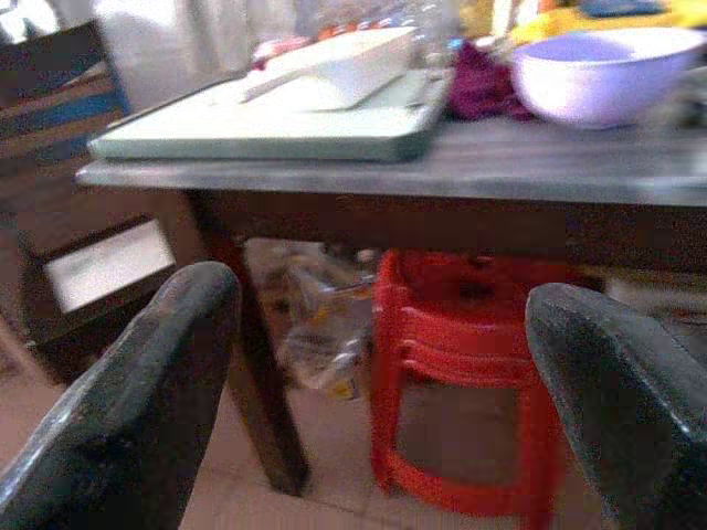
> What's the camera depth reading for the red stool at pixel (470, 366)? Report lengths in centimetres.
Roughly 58 cm from the viewpoint.
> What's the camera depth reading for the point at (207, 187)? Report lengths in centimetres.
Roughly 41 cm from the viewpoint.
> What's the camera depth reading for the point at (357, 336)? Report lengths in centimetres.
Roughly 95 cm from the viewpoint.
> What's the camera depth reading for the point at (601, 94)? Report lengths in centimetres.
Roughly 33 cm from the viewpoint.
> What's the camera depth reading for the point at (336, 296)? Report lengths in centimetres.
Roughly 86 cm from the viewpoint.
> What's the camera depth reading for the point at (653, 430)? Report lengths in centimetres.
Roughly 6 cm from the viewpoint.
